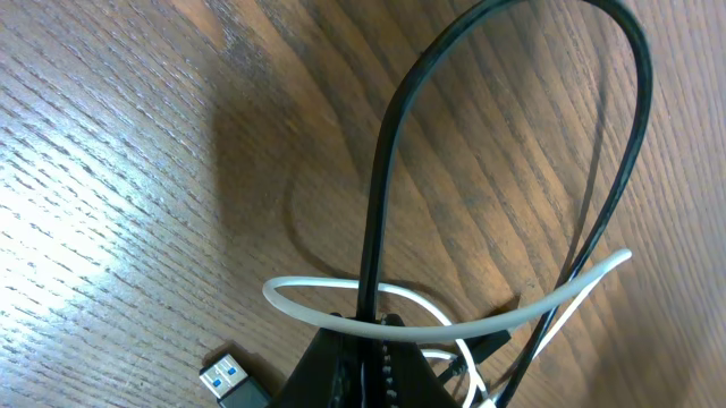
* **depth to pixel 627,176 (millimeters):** 189
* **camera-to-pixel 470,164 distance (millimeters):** 150
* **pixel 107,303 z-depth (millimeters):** 115
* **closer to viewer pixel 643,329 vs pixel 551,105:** pixel 551,105
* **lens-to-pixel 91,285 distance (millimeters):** 111
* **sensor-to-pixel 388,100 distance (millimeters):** 129
